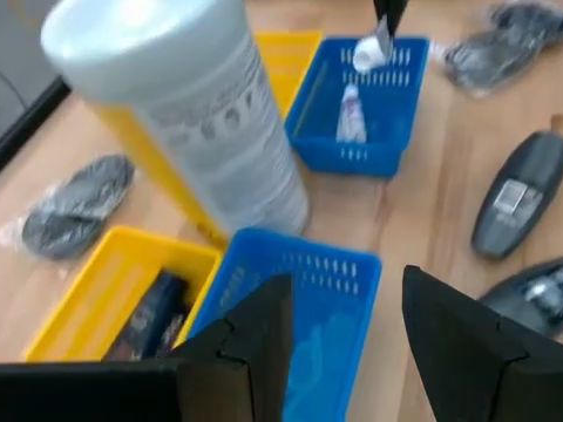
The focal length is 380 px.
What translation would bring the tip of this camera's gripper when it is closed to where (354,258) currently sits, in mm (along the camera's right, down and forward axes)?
(32, 12, 150)

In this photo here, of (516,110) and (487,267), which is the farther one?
(516,110)

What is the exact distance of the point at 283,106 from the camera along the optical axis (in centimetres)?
44.6

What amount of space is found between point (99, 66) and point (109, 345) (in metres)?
0.244

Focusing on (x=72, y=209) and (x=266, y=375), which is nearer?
(x=266, y=375)

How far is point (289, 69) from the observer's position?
46.2 cm

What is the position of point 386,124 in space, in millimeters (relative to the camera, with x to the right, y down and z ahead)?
(110, -90, 391)

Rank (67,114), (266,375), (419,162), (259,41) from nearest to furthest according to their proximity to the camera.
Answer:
1. (266,375)
2. (419,162)
3. (259,41)
4. (67,114)

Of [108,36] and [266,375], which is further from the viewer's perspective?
[108,36]

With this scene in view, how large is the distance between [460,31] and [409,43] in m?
0.125

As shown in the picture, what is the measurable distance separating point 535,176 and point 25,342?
18.03 inches

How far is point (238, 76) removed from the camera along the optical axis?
0.207 meters

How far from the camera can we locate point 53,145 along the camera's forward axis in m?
0.518

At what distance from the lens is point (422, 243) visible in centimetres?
31.1

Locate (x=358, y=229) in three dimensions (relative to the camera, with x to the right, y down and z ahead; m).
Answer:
(0.069, 0.016, 0.334)

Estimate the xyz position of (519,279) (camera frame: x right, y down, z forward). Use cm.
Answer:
(16.1, 4.7, 24.4)

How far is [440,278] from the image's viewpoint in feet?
0.953

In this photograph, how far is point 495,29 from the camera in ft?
1.369

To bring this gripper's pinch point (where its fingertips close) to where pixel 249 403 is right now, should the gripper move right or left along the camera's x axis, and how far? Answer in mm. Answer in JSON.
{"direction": "left", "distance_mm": 23}

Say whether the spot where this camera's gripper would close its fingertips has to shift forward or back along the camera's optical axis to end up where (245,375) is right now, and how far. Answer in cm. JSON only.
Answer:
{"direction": "back", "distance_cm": 5.1}

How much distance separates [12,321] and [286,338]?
392 millimetres

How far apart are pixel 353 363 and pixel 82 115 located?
1.642 ft

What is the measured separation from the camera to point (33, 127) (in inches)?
21.55

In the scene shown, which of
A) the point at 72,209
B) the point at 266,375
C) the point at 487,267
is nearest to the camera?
the point at 266,375

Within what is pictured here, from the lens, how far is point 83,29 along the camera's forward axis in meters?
0.193

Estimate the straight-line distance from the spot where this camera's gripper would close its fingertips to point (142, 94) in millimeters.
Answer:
140

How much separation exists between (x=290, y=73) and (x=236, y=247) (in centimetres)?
27.0
